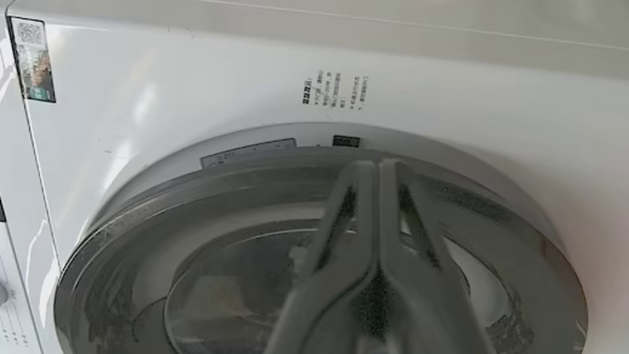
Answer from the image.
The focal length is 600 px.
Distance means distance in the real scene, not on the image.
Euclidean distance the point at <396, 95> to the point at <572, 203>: 19.4 cm
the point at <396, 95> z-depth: 45.7 cm
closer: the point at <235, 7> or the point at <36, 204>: the point at <235, 7>
